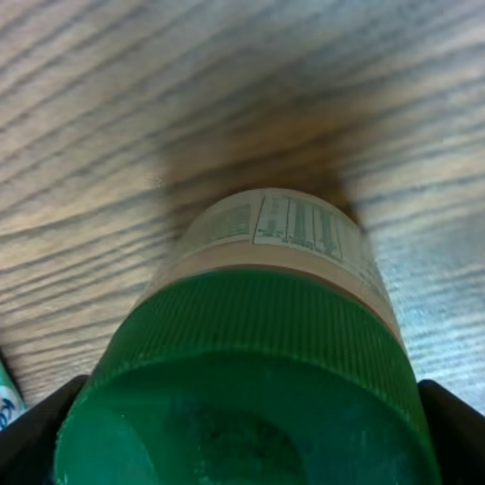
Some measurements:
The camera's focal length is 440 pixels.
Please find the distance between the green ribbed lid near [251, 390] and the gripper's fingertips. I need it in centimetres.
3.1 centimetres.

